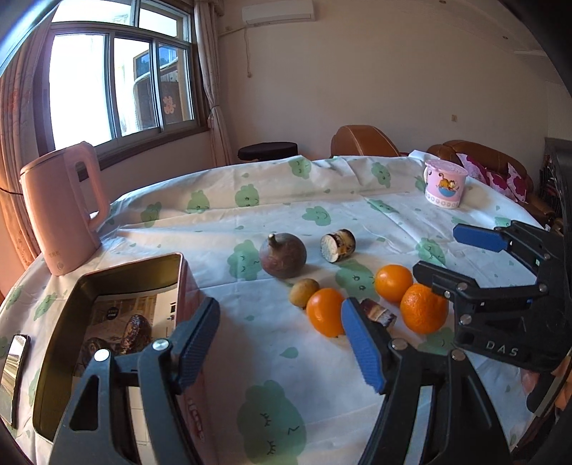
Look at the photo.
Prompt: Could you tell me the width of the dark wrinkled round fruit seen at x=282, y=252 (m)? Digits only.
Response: 0.047

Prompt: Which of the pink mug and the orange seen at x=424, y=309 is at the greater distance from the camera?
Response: pink mug

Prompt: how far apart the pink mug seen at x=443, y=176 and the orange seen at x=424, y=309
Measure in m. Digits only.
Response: 0.333

